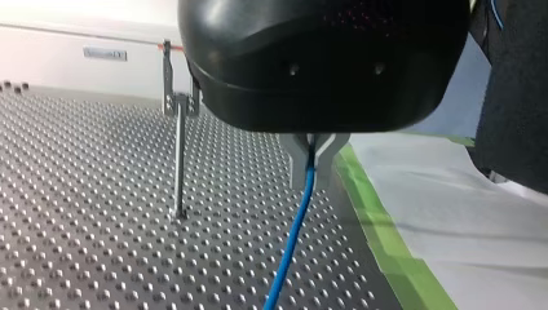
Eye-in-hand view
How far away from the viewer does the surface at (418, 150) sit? Around 720 millimetres.
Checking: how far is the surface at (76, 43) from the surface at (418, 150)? Around 965 millimetres.
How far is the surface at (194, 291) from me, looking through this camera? Around 308 millimetres.
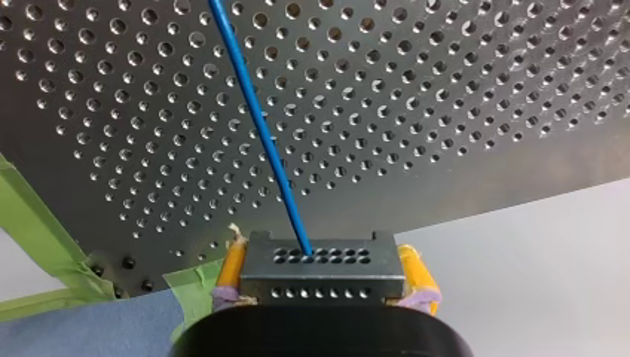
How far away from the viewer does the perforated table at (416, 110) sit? Around 307 millimetres.
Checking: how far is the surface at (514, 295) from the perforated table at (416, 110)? Around 250 millimetres.
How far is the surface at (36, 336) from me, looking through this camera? Around 517 millimetres.
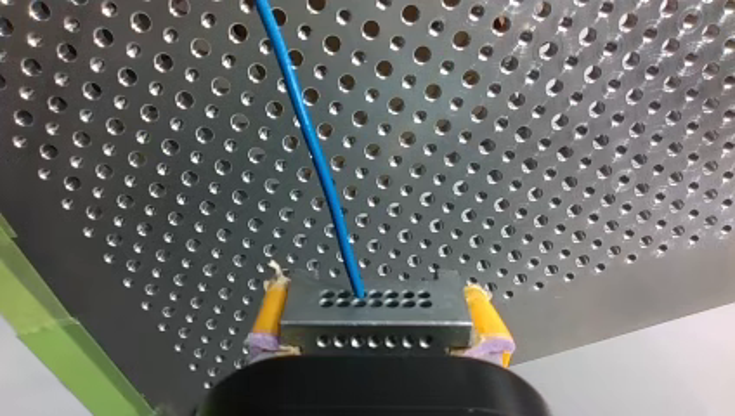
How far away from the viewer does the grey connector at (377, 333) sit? Around 111 millimetres.
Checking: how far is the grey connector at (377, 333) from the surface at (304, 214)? Around 200 millimetres.
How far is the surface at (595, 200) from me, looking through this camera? Around 311 millimetres.
